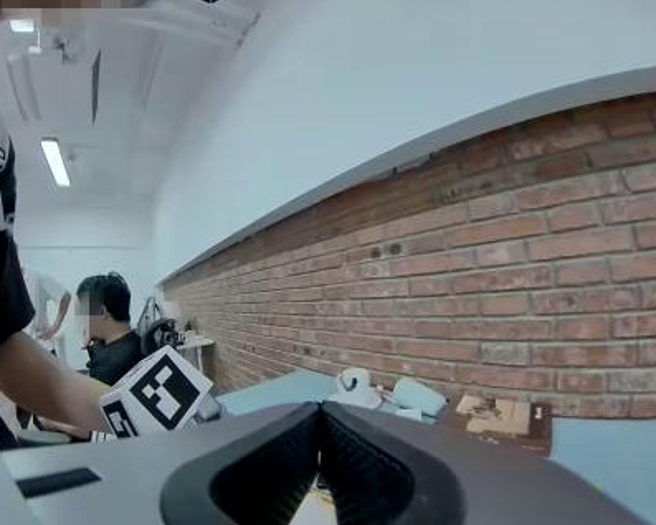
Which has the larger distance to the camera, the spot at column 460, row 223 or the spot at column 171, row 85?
The spot at column 171, row 85.

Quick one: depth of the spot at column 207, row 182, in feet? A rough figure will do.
5 ft.

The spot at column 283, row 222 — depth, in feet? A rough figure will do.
4 ft.

